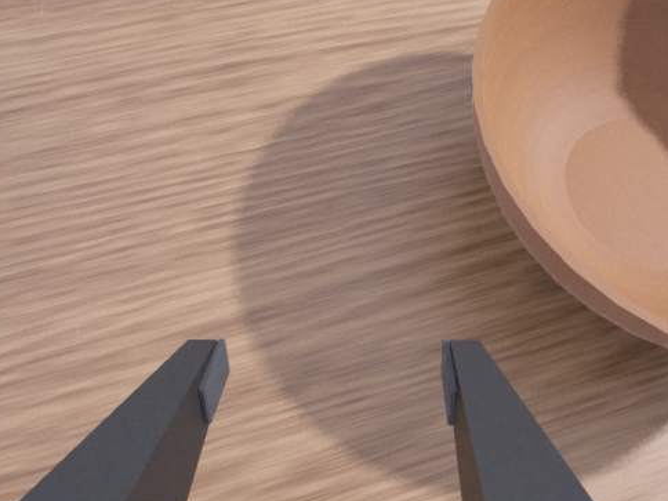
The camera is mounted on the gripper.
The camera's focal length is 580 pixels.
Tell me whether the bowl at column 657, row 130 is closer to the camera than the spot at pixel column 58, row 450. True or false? False.
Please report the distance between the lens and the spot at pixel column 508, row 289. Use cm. 22.9
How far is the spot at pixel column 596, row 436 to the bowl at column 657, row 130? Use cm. 13.9
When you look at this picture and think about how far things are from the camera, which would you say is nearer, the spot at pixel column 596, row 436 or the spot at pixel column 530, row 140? spot at pixel column 596, row 436
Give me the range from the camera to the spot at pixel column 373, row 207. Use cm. 24.2
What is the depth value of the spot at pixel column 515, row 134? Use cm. 23.6
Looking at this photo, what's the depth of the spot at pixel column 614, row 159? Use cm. 24.7
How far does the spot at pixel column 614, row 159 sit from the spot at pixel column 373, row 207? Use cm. 10.9
